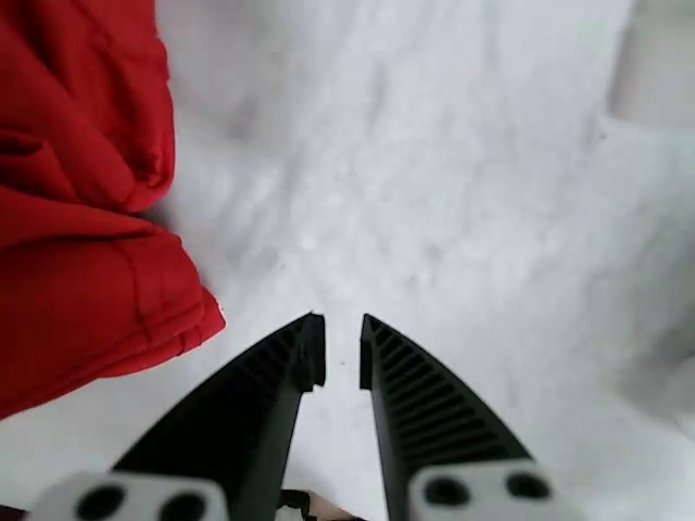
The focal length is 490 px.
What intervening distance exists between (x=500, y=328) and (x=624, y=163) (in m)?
0.07

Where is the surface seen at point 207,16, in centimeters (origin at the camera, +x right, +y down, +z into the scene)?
(-3.3, -5.8, 11.6)

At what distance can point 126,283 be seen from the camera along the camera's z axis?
11.9 cm

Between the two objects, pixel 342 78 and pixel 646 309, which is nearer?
pixel 342 78

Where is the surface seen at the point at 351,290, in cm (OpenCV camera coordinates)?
(0.2, 1.0, 16.8)

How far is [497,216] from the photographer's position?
15.0 cm

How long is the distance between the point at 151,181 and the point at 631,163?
0.431 ft

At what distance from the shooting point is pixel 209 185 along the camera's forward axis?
0.14 metres

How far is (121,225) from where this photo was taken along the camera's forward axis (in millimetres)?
118

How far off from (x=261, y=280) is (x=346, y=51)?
0.08m

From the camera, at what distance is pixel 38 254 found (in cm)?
10.0

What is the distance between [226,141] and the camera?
0.14 meters

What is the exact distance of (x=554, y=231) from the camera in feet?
0.50

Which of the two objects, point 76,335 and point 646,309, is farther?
point 646,309

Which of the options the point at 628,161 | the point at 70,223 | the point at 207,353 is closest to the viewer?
the point at 70,223

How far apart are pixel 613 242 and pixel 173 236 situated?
13.4cm

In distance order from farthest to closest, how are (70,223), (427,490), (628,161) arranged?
(628,161), (70,223), (427,490)

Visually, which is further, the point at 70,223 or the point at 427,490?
the point at 70,223

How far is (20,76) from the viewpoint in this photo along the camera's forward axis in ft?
0.32

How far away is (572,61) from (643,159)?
0.04 m

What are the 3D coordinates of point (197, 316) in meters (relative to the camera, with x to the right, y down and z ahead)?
(-0.043, 0.016, 0.140)

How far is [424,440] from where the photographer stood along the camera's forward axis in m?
0.09

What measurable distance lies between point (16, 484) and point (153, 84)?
24.6 centimetres
